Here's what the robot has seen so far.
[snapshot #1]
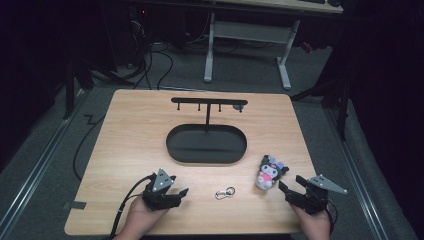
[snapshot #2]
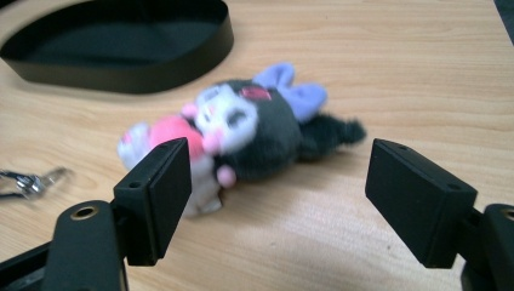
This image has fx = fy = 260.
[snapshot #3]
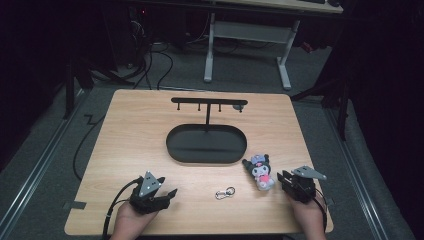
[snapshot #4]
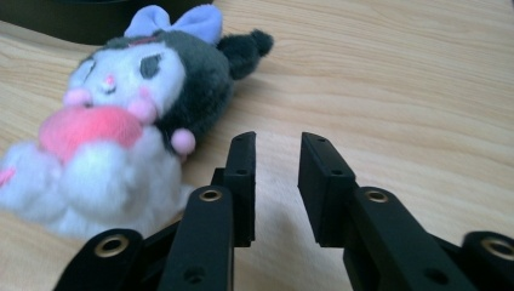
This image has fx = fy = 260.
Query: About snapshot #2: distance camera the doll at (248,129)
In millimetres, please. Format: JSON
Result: {"result_mm": 134}
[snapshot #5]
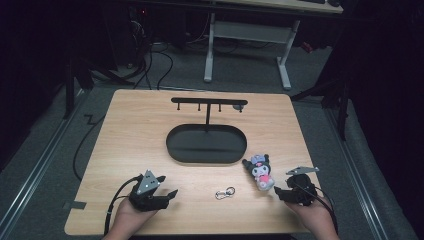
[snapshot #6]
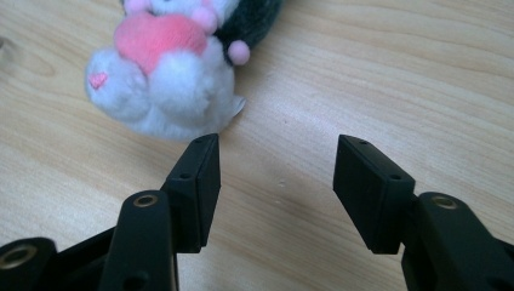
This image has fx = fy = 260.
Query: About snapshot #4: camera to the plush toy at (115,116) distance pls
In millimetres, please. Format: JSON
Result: {"result_mm": 88}
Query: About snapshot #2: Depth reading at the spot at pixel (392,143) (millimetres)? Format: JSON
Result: {"result_mm": 90}
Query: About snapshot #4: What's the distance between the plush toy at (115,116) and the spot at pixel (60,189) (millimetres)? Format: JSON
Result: {"result_mm": 28}
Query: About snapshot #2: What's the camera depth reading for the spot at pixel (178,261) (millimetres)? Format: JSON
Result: {"result_mm": 143}
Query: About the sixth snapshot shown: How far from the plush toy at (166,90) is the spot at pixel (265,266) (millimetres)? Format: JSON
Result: {"result_mm": 88}
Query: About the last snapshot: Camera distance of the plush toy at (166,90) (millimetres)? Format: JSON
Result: {"result_mm": 84}
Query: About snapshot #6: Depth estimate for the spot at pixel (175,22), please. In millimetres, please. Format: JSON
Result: {"result_mm": 91}
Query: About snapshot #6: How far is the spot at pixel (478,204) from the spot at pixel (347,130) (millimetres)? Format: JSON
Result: {"result_mm": 74}
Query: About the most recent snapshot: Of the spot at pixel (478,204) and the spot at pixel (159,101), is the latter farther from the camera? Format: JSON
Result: {"result": false}
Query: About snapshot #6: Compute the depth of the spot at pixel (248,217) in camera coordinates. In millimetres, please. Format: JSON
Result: {"result_mm": 125}
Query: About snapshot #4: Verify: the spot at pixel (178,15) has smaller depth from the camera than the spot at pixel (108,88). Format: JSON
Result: {"result": false}
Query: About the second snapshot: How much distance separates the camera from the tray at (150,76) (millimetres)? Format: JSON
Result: {"result_mm": 233}
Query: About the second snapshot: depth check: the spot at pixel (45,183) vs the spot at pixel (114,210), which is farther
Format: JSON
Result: {"result": "spot at pixel (45,183)"}
